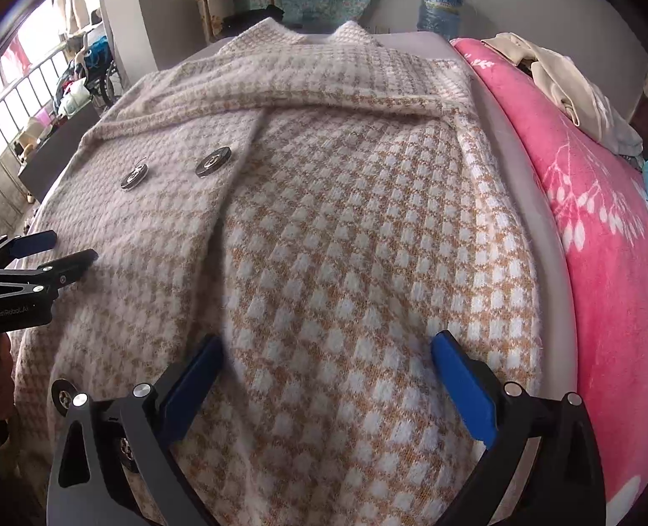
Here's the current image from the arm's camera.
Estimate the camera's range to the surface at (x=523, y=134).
196 mm.
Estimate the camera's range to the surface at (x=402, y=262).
119 mm.
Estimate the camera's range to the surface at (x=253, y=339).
99 mm.
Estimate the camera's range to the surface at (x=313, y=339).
101 mm.
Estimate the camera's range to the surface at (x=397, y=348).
99 mm.
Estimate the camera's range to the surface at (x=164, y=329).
99 mm.
